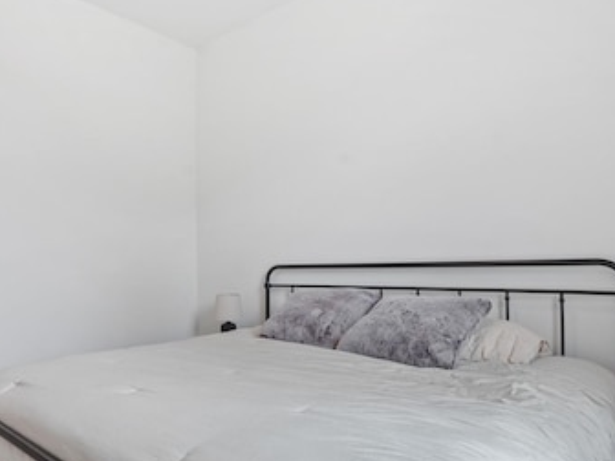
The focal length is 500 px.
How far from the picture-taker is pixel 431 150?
2.84m

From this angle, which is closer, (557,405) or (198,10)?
(557,405)

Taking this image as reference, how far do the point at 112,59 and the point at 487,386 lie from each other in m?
3.02

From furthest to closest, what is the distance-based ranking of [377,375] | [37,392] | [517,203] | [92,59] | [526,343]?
[92,59] → [517,203] → [526,343] → [377,375] → [37,392]

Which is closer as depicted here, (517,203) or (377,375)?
(377,375)

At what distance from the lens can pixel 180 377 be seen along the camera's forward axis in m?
1.55

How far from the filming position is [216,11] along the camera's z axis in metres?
3.52

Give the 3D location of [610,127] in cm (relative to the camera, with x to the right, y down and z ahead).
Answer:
(119, -41, 240)

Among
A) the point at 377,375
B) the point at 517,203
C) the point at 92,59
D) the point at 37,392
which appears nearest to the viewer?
the point at 37,392

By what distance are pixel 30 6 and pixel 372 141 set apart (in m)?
2.20

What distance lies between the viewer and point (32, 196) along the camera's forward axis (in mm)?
2725

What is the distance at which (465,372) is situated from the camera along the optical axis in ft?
6.44

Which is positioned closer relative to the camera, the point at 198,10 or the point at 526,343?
the point at 526,343

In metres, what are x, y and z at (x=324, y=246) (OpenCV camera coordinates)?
(0.08, 0.11, 3.19)

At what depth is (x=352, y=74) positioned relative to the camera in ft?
10.4

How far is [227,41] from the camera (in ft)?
12.5

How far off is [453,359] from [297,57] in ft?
7.26

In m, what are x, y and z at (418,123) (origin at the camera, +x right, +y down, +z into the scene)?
(0.55, -0.56, 2.90)

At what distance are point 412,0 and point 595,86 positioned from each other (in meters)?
1.05

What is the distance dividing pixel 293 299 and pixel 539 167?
131cm

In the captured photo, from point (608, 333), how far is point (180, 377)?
181cm

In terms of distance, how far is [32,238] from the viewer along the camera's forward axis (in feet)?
8.87

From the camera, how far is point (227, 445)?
956mm
